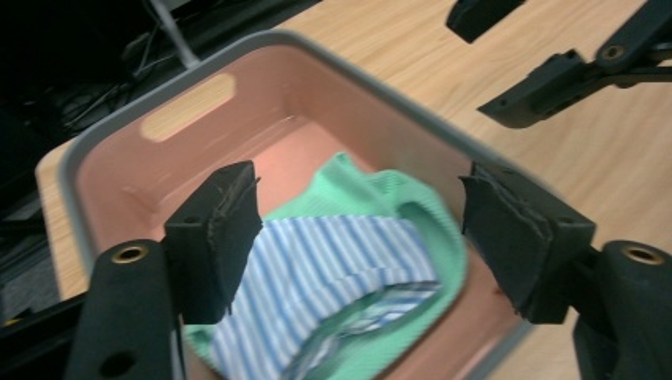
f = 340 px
Q1. What's the camera depth reading for the surface at <580, 257>? Answer in a sentence.
A1. The depth is 7.1 centimetres.

Q2. Has the surface at <555, 262> got more than 5.1 centimetres of space between it and the camera? Write 1 for yes and 0 for no.
A2. 1

Q3. Checking: how far is the surface at <230, 29> from my camera right now? Tell me briefly.
A3. 175.2 centimetres from the camera.

Q4. Can you tell how far the surface at <374, 67> is from the camera? Tell me briefly.
A4. 36.5 centimetres, roughly.

